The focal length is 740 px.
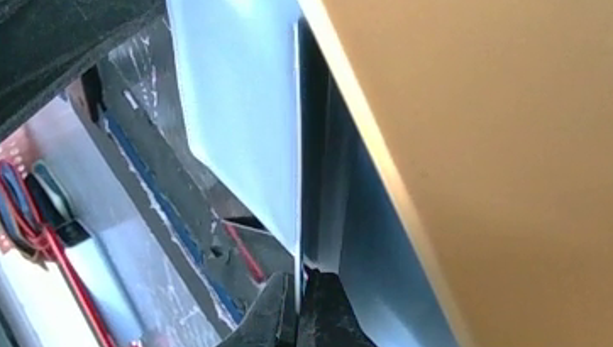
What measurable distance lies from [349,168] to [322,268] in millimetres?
27

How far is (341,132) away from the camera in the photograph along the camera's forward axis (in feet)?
0.447

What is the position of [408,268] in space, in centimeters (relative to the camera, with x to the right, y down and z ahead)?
(1.8, 1.7, 13.1)

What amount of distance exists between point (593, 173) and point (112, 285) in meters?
0.680

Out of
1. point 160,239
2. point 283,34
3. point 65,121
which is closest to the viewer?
point 283,34

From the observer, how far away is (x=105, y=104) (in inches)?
15.37

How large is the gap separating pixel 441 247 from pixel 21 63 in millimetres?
149

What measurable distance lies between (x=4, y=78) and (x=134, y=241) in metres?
0.322

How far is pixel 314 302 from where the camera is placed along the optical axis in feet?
0.392

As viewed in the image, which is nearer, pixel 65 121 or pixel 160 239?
pixel 160 239

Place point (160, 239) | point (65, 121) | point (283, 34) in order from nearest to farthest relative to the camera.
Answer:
1. point (283, 34)
2. point (160, 239)
3. point (65, 121)

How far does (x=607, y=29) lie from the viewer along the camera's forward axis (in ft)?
0.223

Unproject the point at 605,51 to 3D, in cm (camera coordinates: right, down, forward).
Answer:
(2.8, -1.1, 6.7)

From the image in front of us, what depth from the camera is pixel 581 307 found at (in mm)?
63

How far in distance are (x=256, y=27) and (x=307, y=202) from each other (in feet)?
0.124

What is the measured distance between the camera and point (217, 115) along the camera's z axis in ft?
0.602

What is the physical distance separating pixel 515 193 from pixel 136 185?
35.1cm

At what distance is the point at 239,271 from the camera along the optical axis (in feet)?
0.994

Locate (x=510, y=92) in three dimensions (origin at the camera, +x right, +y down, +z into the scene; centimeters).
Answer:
(1.8, -0.7, 6.4)

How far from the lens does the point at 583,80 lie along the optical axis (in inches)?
2.61

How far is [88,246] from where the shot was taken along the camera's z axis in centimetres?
68.8
